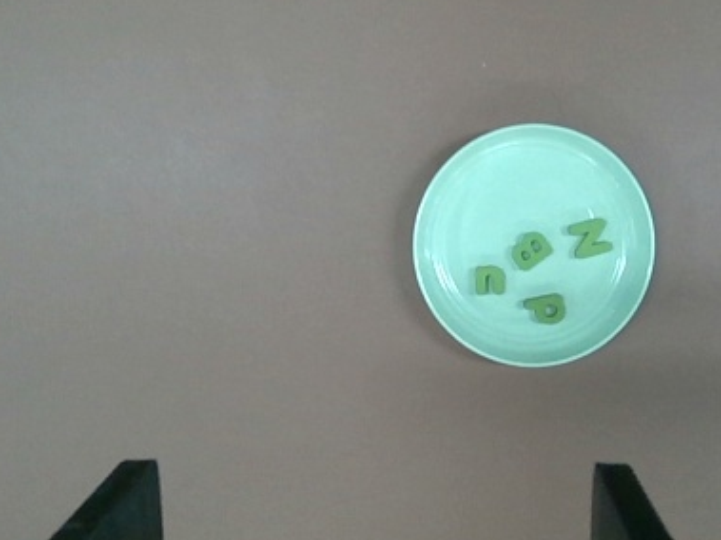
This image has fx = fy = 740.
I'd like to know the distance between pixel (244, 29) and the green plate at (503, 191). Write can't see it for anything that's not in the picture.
256 mm
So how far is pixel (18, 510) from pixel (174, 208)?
289 mm
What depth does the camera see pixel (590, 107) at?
610 mm
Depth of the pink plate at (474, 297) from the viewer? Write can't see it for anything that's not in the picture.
can't see it
